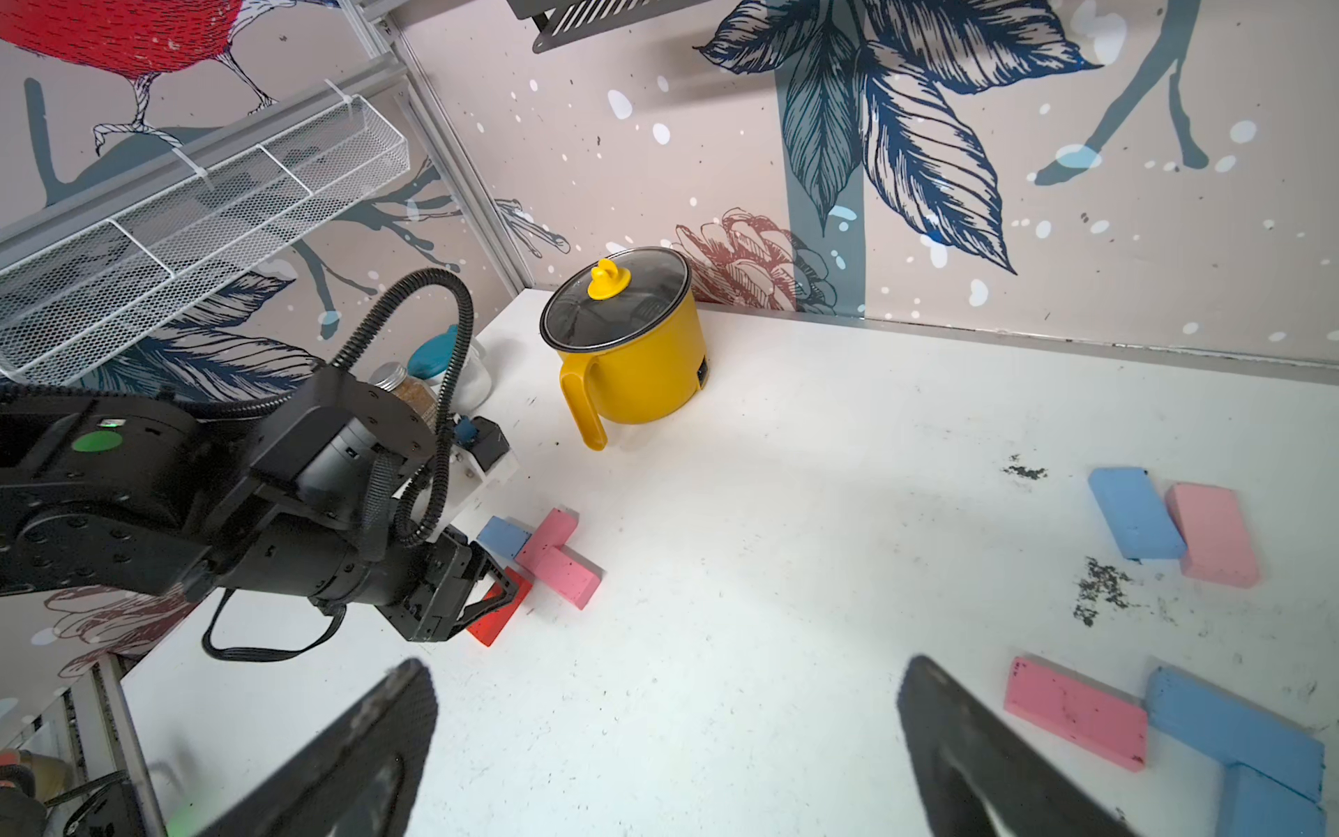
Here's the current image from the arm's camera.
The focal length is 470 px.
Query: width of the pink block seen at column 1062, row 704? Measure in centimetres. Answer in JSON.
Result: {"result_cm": 3.2}
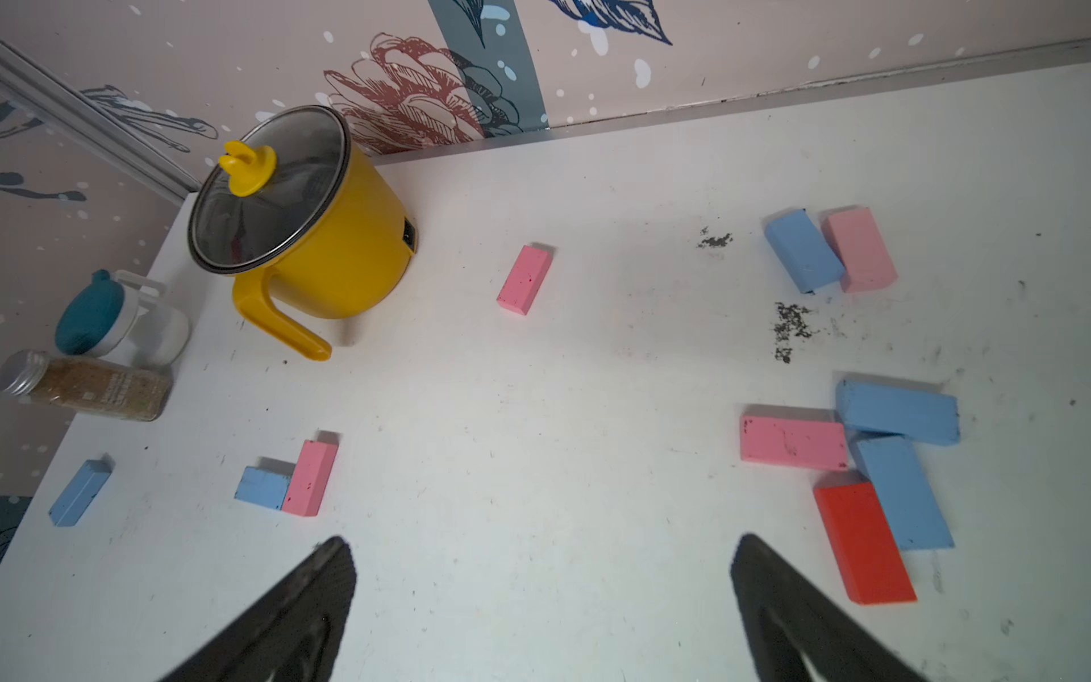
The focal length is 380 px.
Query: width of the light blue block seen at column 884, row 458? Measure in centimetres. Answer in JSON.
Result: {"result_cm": 3.0}
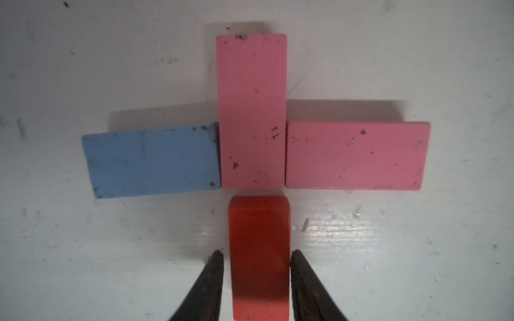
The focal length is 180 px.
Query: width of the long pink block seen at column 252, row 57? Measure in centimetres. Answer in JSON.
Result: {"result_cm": 2.8}
